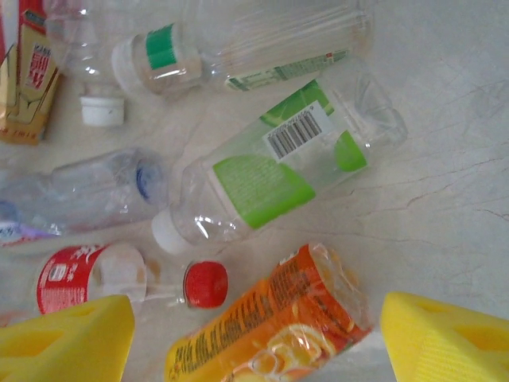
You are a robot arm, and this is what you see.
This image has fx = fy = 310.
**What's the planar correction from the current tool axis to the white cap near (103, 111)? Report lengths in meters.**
Left 0.113 meters, up 0.023 meters

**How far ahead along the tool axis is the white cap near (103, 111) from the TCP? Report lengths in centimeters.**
16.9 centimeters

